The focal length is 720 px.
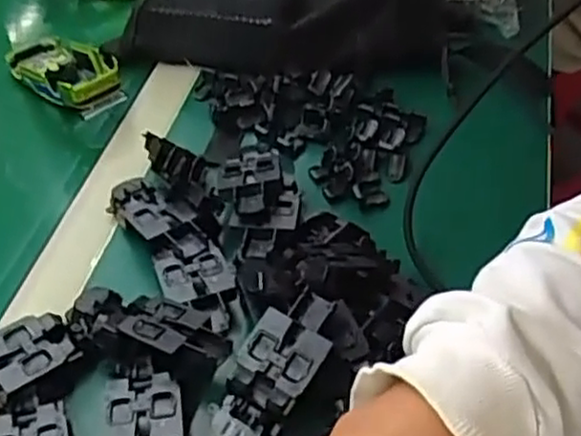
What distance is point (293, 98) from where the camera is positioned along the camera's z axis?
22.93 inches

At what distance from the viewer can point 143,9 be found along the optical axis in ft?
2.025

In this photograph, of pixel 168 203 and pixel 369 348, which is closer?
pixel 369 348

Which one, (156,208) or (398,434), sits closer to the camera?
(398,434)

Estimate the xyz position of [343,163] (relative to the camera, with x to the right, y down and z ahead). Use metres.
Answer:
(0.039, -0.040, 0.536)

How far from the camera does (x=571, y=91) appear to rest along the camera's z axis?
1.189m

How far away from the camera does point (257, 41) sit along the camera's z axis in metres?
0.607

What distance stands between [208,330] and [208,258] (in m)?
0.058

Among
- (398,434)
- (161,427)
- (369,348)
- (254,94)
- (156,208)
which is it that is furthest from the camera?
(254,94)

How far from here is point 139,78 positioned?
2.161 feet

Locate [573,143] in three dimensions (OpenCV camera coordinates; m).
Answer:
(0.612, -0.159, 1.569)

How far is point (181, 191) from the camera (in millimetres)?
487

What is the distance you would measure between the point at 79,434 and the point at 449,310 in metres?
0.228

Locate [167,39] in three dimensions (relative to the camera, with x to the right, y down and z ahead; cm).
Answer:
(-10.5, -15.2, 62.0)

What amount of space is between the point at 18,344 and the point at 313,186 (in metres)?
0.239

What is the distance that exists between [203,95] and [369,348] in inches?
11.40

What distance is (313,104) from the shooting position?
58.1 centimetres

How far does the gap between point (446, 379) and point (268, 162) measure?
25.5 cm

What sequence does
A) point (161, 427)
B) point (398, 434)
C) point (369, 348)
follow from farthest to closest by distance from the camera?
point (369, 348)
point (161, 427)
point (398, 434)

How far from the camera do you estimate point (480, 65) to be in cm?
63.6

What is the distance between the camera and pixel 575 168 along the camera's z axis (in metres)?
1.626
